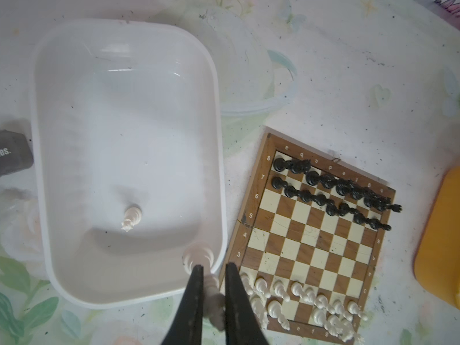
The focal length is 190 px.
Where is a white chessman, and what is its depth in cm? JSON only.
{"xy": [280, 292], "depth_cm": 26.2}
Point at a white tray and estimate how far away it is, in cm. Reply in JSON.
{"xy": [126, 133], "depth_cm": 23.7}
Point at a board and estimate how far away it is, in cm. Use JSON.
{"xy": [291, 243], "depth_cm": 27.3}
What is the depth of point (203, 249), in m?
0.118
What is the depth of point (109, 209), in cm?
23.4
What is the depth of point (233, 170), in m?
0.269
